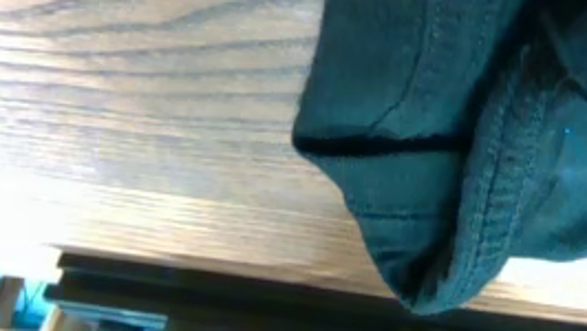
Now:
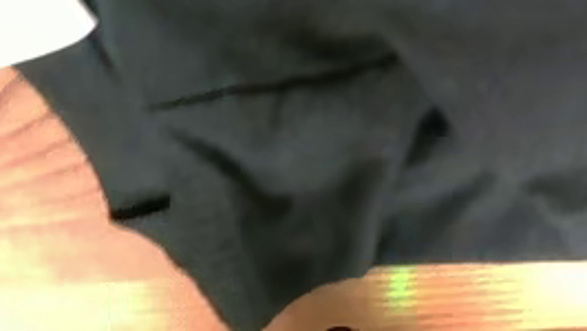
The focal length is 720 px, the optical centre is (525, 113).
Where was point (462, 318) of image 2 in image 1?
[542, 293]
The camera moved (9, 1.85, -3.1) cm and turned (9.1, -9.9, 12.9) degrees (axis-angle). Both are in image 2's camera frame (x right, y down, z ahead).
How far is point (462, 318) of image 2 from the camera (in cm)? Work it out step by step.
Same point in image 1: (542, 293)
Lens distortion: small
With the camera's turn undone = (542, 293) rotated by (-9.1, 9.9, -12.9) degrees = (729, 402)
Shift in x = 729 - 462 = 267 px
Pixels from centre = 729 - 525 = 204 px
Depth = (focal length · move right - pixels from centre · move ahead) / shift = (720 · 9 - 204 · (-3.1)) / 267 = (6480 - (-632.4)) / 267 = 7112.4 / 267 = 26.6 cm
